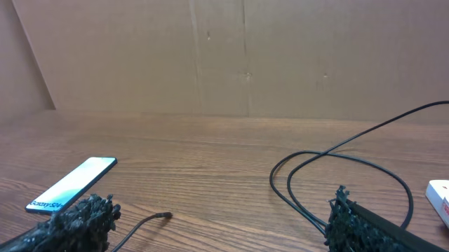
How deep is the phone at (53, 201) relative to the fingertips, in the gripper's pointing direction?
8.9 inches more.
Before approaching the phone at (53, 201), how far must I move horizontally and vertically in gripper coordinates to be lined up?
The gripper should go 11.6 inches to the left and 8.4 inches down.
